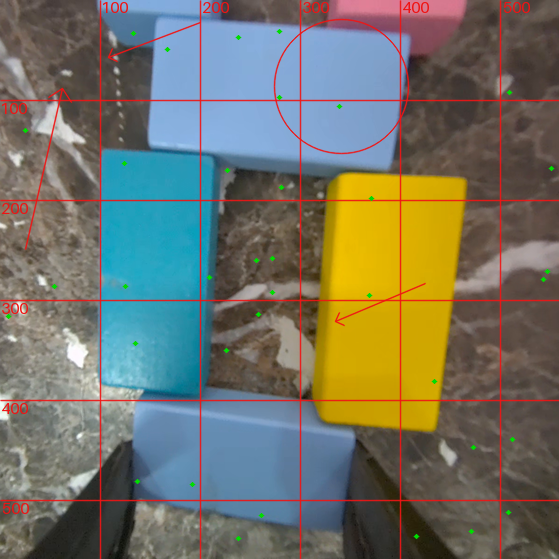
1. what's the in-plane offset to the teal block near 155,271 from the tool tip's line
Depth aside, aligning with the teal block near 155,271 needs a move of 22 millimetres left and 53 millimetres up.
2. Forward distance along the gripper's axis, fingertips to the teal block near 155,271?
In the gripper's forward direction, the gap from the tips to the teal block near 155,271 measures 13 millimetres.
